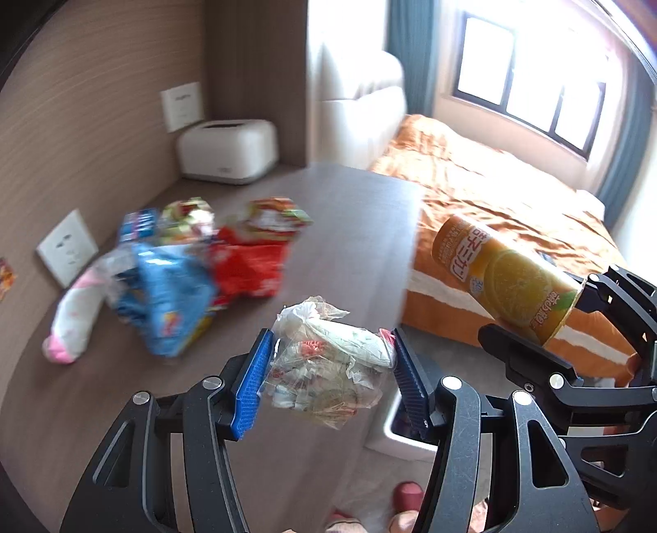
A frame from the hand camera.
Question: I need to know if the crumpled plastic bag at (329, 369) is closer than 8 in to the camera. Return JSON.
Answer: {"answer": true}

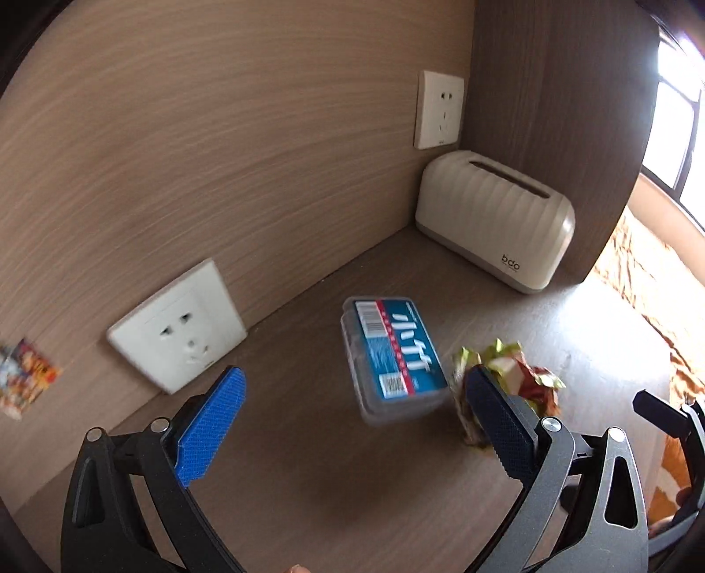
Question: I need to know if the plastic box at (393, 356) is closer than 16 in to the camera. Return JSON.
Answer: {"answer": true}

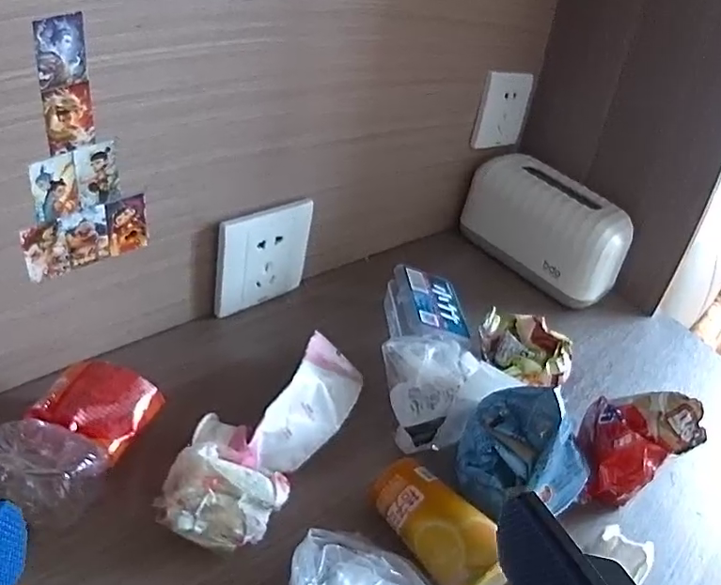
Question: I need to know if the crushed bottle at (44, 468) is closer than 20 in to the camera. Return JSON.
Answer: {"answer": true}

